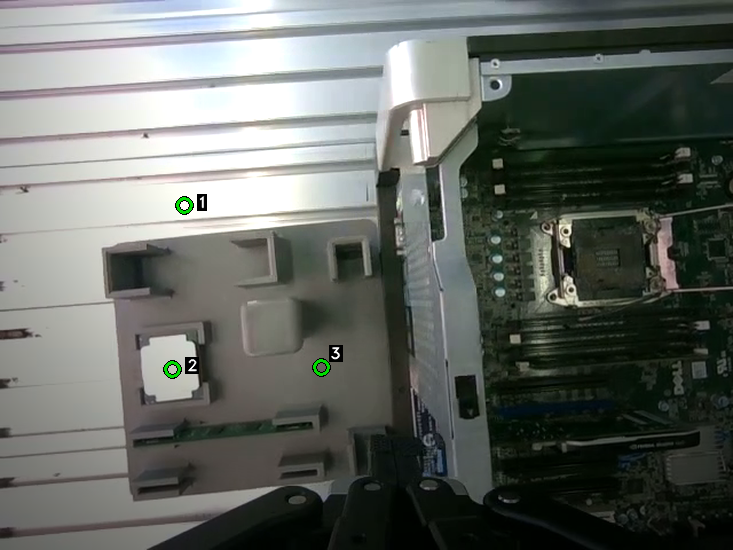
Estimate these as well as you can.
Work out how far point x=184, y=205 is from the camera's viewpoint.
37.4 centimetres
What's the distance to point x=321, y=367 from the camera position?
36.5 centimetres
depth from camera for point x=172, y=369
34.8 centimetres
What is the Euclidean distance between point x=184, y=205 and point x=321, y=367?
17.4 centimetres
